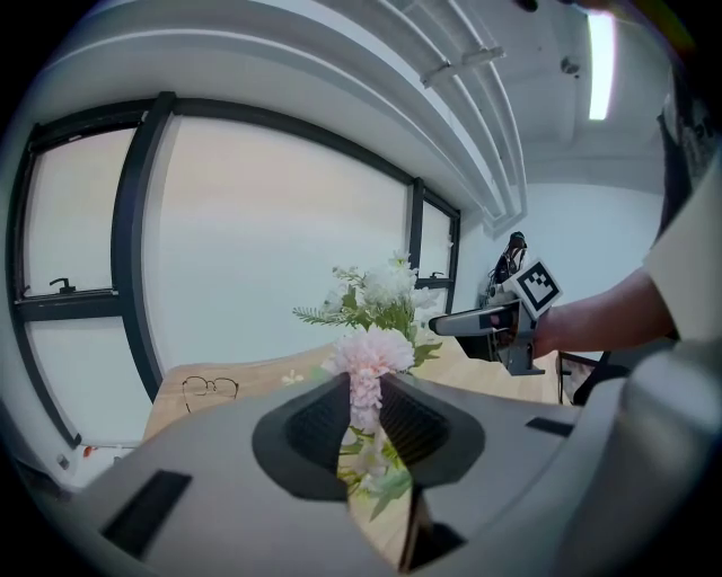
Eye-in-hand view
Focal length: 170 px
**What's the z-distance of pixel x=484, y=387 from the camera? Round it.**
0.37 meters

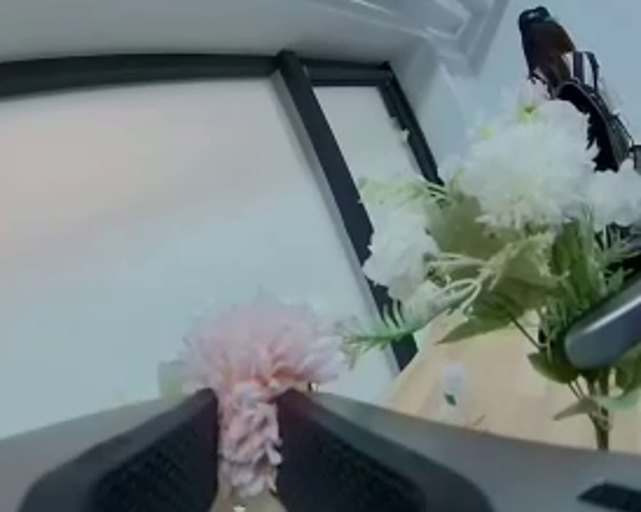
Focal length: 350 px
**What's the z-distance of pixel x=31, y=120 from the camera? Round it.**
0.62 meters

